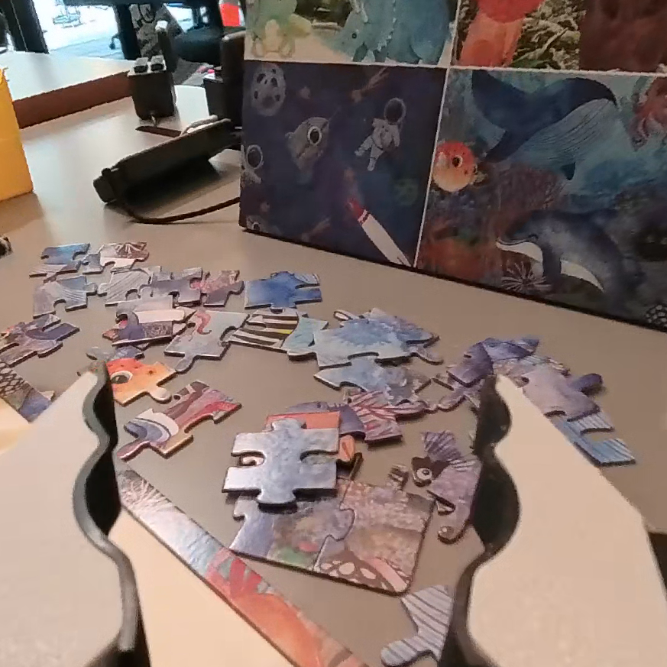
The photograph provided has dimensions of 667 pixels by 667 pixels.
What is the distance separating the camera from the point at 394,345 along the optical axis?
326mm

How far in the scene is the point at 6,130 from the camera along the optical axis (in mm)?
556

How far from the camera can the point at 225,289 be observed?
1.300 ft

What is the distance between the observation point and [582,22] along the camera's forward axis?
32.4 cm

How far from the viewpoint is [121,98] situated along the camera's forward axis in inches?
36.46

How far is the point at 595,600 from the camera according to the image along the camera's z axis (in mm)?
74

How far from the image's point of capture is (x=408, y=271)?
1.318ft
